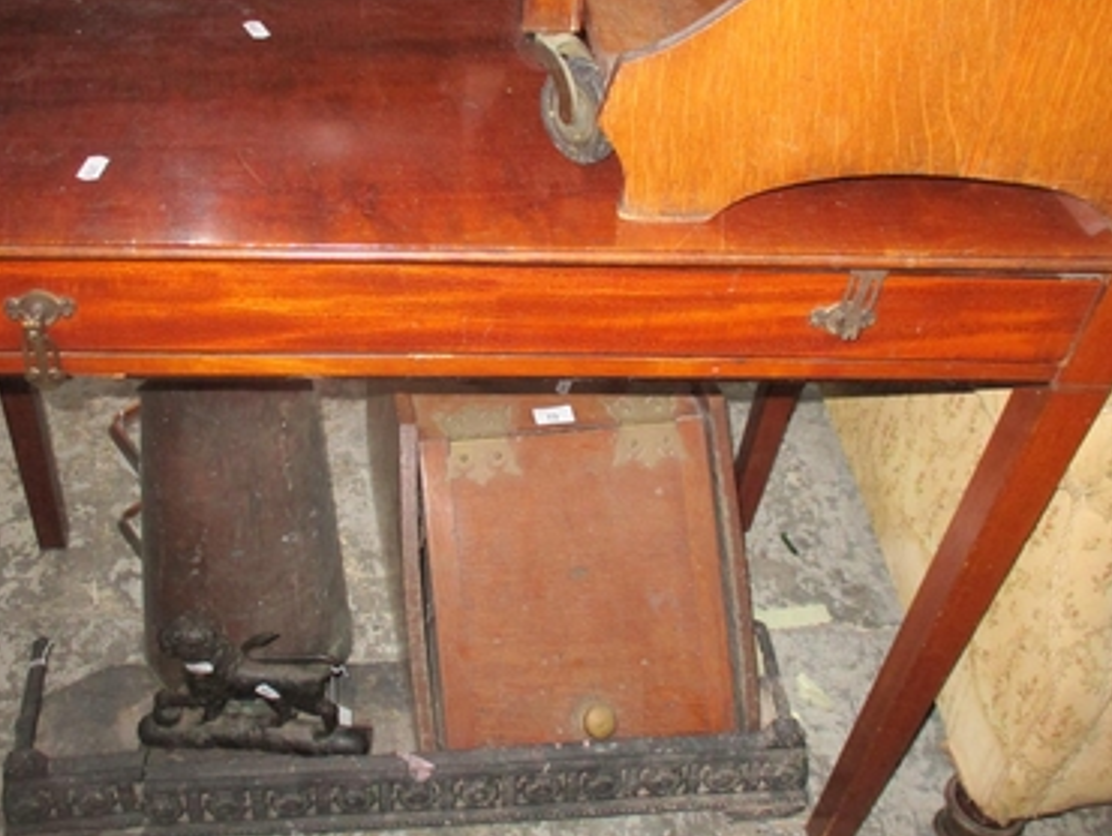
[request] Guess how far the black metal base located at (395,783) is from the lens. I need it in metres. Format: JSON
[reply] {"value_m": 1.42}
[request] In this image, which is closer: the spot at (713,774) or the spot at (921,91)? Format: JSON
[reply] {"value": "spot at (921,91)"}
[request] hey which is further back, the spot at (830,302) or the spot at (296,524)
Format: JSON
[reply] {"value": "spot at (296,524)"}
[request] Tell me if the table apron located at (416,317) is nearer to the camera than 0.52m. Format: JSON
[reply] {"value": false}
[request] What is the distance between the camera and the wooden table leg located at (978,551), in metres? Format: JSON
[reply] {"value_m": 1.22}
[request] how far is it the black metal base located at (395,783) to the table apron located at (416,317)
I need it in metres. Format: JSON
[reply] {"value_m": 0.55}
[request] Any idea how far the spot at (921,91) is from the wooden table leg located at (978,551), in metres? Format: JSON
[reply] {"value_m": 0.39}
